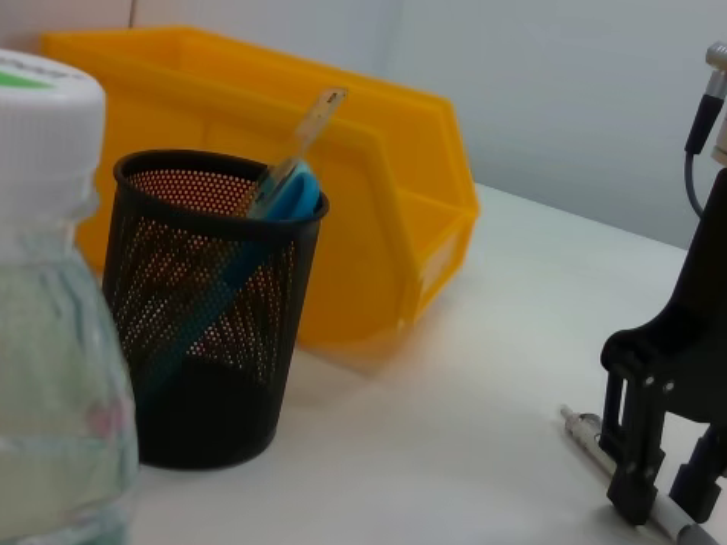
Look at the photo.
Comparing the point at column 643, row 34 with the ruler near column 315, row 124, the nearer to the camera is the ruler near column 315, row 124.
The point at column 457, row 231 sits 20.6 in from the camera.
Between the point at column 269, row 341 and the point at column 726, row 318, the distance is 6.5 in.
